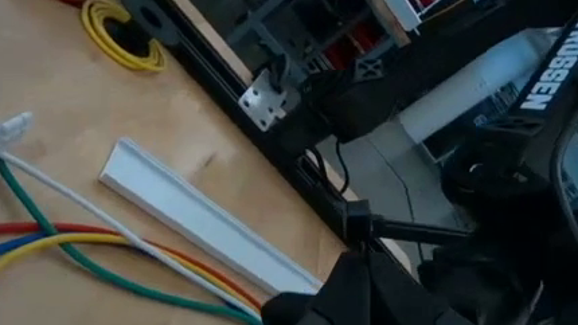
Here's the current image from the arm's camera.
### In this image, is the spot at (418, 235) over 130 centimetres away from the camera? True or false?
false

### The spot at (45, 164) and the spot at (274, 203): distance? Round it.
Looks like 26 centimetres.

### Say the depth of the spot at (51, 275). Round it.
It's about 25 centimetres away.

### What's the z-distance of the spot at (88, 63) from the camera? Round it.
Estimated at 39 centimetres.

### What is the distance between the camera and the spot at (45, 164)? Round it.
It's about 29 centimetres away.

